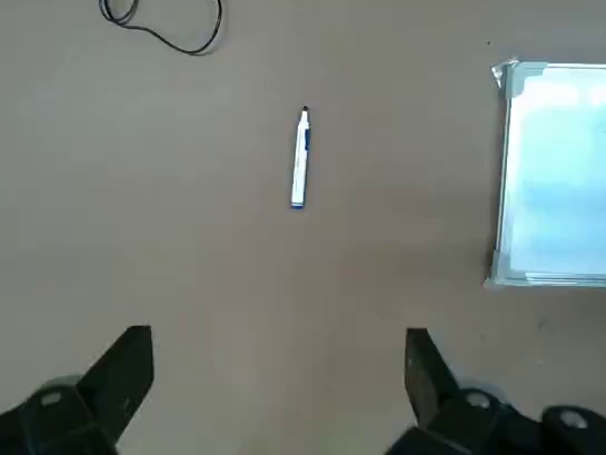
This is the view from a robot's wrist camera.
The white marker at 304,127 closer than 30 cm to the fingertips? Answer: no
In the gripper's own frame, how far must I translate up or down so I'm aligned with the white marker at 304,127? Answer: up by 8.5 cm
